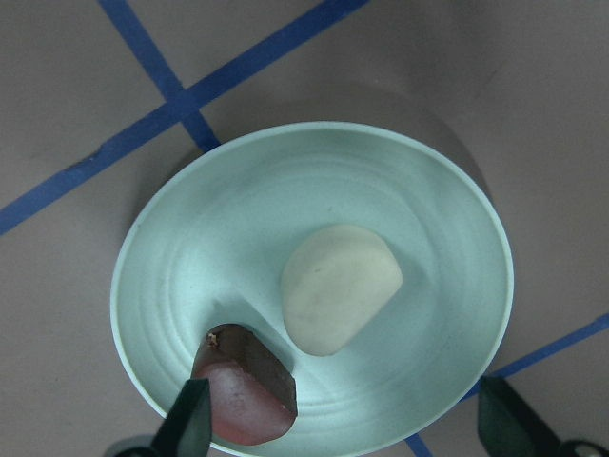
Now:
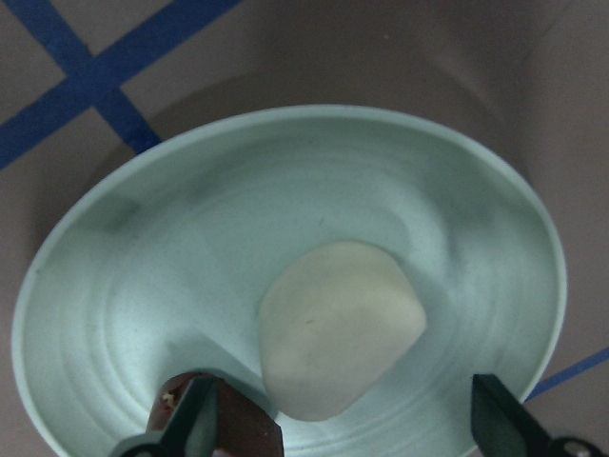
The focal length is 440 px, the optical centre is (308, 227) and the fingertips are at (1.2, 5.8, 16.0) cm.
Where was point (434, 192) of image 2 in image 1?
[411, 191]
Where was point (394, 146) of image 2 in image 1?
[381, 154]
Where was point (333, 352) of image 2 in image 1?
[334, 295]
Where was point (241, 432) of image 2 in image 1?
[264, 369]
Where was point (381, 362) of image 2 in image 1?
[368, 305]
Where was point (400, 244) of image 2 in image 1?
[388, 230]
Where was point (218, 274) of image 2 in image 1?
[254, 246]
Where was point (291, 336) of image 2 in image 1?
[304, 281]
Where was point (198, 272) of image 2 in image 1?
[239, 244]
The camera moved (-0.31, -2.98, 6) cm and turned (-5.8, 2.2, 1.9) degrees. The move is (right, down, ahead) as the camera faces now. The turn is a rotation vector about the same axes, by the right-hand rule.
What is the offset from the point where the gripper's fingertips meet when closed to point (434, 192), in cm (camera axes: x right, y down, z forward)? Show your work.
Match in image 1: (411, 191)
Lens distortion: small
With the camera's turn undone = (411, 191) rotated by (5.8, -2.2, -1.9) degrees = (393, 143)
Disparity in y = 143 − 192 = -49 px
Pixels from centre = 143 − 227 = -84 px
Depth = (focal length × move down − pixels from centre × move ahead) / disparity = (440 × (-2.98) − (-84) × 6) / (-49) = (-1311.2 − (-504)) / (-49) = -807.2 / (-49) = 16.5 cm
Right of the camera = (x − centre x) × depth / focal length = (434 − 308) × 16.5 / 440 = 4.7 cm
Down from the camera = (y − centre y) × depth / focal length = (192 − 227) × 16.5 / 440 = -1.3 cm
From the fingertips = (right, down, depth) − fingertips = (4.7, -1.3, 16.5) − (1.2, 5.8, 16.0) = (3.5, -7.1, 0.5) cm
Would the fingertips close on that exact spot? no
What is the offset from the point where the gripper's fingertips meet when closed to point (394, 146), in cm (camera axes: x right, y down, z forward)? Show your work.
Match in image 1: (381, 154)
Lens distortion: small
With the camera's turn undone = (381, 154) rotated by (5.8, -2.2, -1.9) degrees = (362, 106)
Disparity in y = 106 − 146 = -40 px
Pixels from centre = 106 − 227 = -121 px
Depth = (focal length × move down − pixels from centre × move ahead) / disparity = (440 × (-2.98) − (-121) × 6) / (-40) = (-1311.2 − (-726)) / (-40) = -585.2 / (-40) = 14.6 cm
Right of the camera = (x − centre x) × depth / focal length = (394 − 308) × 14.6 / 440 = 2.9 cm
Down from the camera = (y − centre y) × depth / focal length = (146 − 227) × 14.6 / 440 = -2.7 cm
From the fingertips = (right, down, depth) − fingertips = (2.9, -2.7, 14.6) − (1.2, 5.8, 16.0) = (1.7, -8.5, -1.4) cm
Would the fingertips close on that exact spot? no
